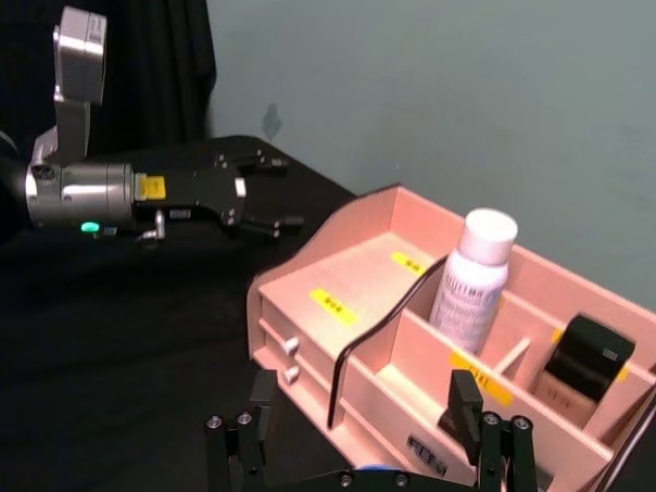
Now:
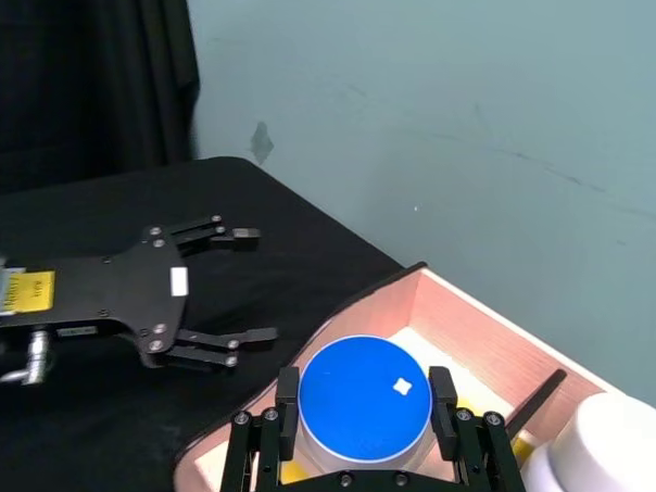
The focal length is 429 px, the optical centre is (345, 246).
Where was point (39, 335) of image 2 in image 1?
[161, 212]
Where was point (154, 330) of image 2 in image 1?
[229, 212]
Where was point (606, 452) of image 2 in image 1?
[477, 227]
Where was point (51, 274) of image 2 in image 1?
[162, 178]
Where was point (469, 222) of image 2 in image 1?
[438, 173]
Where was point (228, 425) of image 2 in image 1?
[277, 269]
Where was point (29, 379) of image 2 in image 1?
[158, 235]
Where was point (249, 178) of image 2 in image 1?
[262, 151]
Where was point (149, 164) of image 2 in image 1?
[170, 144]
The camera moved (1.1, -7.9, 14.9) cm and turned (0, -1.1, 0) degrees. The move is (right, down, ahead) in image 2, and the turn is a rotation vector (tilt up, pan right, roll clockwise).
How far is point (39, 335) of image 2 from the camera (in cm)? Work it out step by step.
In image 1: (161, 212)
Lens distortion: small
With the camera's turn undone = (161, 212) rotated by (0, 1.1, 0) degrees = (171, 212)
Parallax in x = 171 − 39 = 132 px
Pixels from centre = 171 − 345 = -174 px
Depth = (focal length × move right − pixels from centre × move ahead) ÷ parallax = (429 × 1.1 − (-174) × 14.9) ÷ 132 = (471.9 − (-2592.6)) ÷ 132 = 3064.5 ÷ 132 = 23.2 cm
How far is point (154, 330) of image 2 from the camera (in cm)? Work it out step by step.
In image 1: (229, 212)
Lens distortion: small
With the camera's turn undone = (229, 212) rotated by (0, 1.1, 0) degrees = (238, 212)
Parallax in y = 212 − 330 = -118 px
Pixels from centre = 212 − 246 = -34 px
Depth = (focal length × move down − pixels from centre × move ahead) ÷ parallax = (429 × (-7.9) − (-34) × 14.9) ÷ (-118) = (-3389.1 − (-506.6)) ÷ (-118) = -2882.5 ÷ (-118) = 24.4 cm
